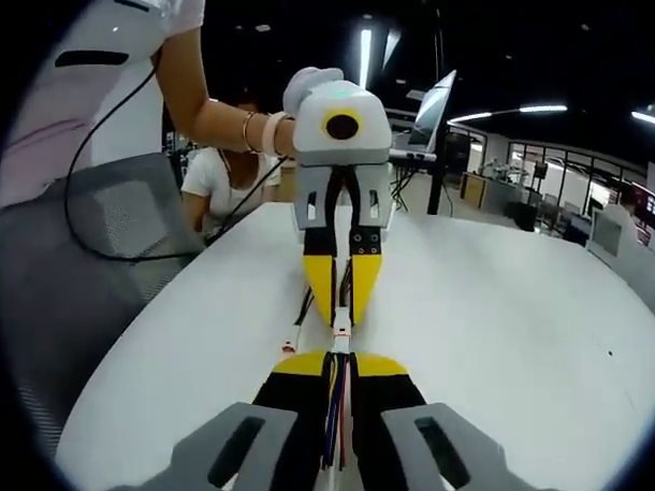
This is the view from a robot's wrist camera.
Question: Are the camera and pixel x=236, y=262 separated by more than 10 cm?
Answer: yes

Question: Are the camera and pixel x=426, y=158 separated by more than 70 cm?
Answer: no

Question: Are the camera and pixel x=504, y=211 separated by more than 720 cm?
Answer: no

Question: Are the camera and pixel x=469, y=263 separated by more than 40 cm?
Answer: no

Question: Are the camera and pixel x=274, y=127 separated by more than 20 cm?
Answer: yes

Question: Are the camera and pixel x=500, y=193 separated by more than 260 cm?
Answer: yes

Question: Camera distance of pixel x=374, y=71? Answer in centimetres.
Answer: 336.7

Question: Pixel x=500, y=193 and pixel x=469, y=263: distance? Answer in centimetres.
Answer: 479.6

